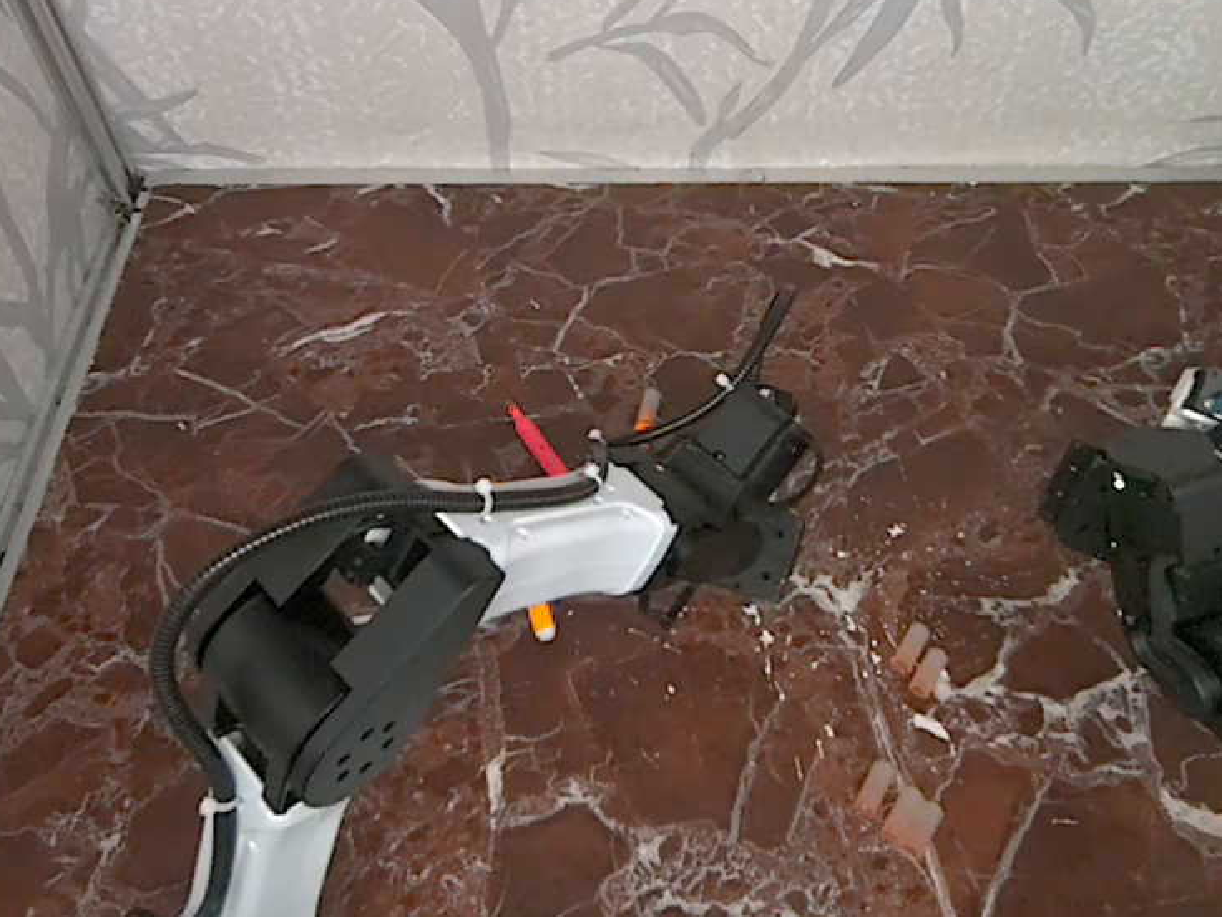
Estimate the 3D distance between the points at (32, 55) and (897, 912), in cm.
100.0
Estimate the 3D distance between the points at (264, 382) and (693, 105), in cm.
48.7
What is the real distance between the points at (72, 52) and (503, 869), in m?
0.805
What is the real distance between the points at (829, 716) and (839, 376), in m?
0.307
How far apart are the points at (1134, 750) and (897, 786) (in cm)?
17.6
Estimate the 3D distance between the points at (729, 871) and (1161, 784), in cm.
31.1
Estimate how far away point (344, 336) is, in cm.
111.1
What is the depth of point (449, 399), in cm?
107.1
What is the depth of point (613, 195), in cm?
122.8
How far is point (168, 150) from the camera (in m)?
1.250
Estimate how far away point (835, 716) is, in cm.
89.5
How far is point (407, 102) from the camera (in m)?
1.213
